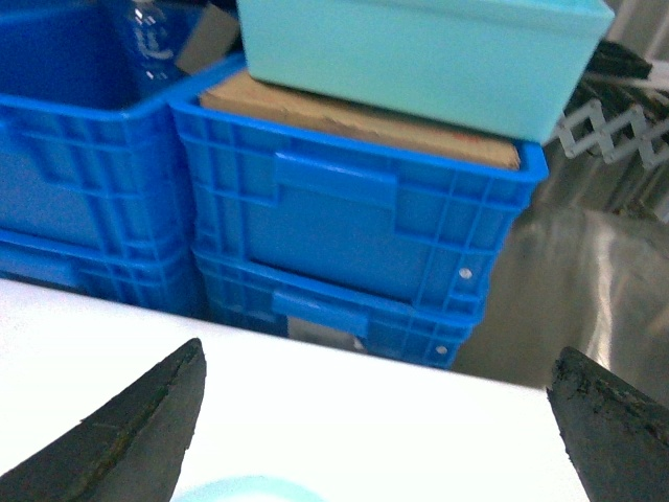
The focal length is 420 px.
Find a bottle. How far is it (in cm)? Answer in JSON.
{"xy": [157, 72], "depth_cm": 65.7}
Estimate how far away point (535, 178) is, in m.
0.326
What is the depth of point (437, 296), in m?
0.414
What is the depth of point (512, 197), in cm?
33.5
